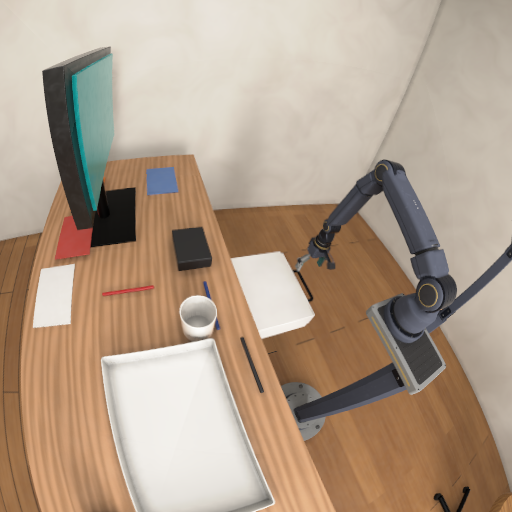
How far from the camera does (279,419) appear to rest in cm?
58.8

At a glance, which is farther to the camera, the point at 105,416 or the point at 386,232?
the point at 386,232

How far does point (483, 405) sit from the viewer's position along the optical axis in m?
1.316

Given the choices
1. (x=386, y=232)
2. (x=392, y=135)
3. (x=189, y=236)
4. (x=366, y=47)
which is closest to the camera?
(x=189, y=236)

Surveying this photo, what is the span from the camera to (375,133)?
6.920 ft

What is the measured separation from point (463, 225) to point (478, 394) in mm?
1544

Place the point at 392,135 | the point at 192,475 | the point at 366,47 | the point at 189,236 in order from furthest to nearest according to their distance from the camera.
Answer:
the point at 392,135 → the point at 366,47 → the point at 189,236 → the point at 192,475

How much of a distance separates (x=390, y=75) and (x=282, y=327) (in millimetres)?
2270

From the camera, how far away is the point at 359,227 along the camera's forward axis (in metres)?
2.562

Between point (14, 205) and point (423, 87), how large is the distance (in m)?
3.649

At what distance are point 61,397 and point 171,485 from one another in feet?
1.231

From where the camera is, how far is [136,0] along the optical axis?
29.66 inches

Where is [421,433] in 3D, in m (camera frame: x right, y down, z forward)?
(1.171, 1.256, 1.196)

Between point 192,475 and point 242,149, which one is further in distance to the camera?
point 242,149

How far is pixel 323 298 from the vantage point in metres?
1.834

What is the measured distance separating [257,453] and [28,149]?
2080mm

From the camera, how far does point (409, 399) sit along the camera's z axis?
1.374 metres

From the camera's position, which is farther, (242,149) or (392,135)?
(392,135)

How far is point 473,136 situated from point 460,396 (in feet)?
7.060

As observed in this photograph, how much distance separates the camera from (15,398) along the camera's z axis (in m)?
0.824

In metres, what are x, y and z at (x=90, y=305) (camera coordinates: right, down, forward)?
(-0.528, 0.158, 0.675)

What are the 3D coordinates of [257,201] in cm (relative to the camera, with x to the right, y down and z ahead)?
(1.4, -51.4, 233.9)

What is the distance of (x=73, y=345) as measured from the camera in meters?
0.577
